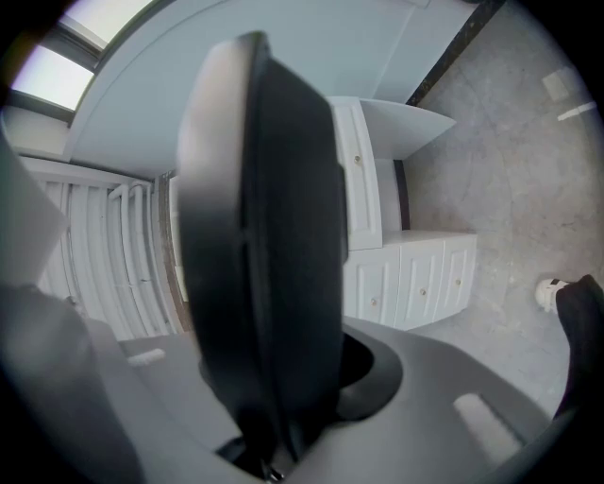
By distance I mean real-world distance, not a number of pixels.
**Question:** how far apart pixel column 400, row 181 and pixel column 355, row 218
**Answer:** 90.9 centimetres

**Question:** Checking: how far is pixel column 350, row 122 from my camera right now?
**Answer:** 41.4 centimetres

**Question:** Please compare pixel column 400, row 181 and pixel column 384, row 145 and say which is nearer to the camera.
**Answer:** pixel column 384, row 145

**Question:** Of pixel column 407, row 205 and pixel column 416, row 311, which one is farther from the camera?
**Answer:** pixel column 407, row 205

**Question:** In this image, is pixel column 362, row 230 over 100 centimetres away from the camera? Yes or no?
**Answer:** no

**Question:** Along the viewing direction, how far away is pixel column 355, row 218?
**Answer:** 44.7 centimetres

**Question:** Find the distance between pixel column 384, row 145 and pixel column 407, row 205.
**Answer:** 51.9 centimetres

